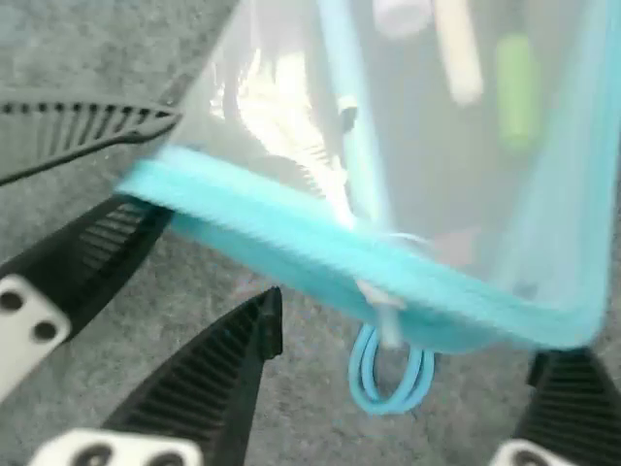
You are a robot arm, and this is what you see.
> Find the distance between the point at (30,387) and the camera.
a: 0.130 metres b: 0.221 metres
b
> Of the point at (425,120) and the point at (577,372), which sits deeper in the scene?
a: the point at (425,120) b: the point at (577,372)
a
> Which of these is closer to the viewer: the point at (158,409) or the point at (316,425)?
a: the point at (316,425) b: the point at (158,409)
b
